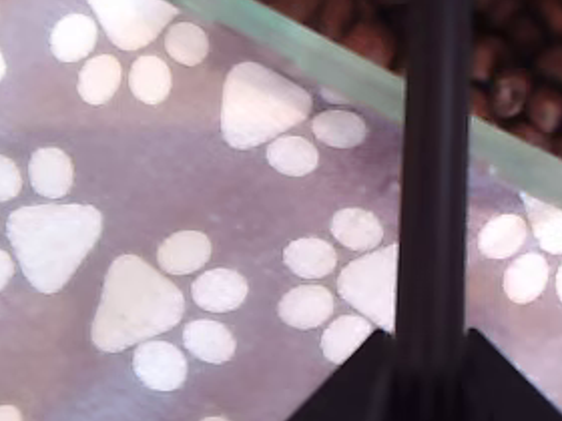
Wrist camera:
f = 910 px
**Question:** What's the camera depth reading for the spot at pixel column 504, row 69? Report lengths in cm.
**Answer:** about 15 centimeters

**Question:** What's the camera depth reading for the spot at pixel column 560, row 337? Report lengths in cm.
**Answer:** about 19 centimeters

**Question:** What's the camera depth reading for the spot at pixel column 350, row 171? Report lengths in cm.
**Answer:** about 20 centimeters

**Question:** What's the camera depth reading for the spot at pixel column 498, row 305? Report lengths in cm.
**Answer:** about 19 centimeters

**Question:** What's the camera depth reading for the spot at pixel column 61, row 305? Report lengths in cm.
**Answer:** about 20 centimeters

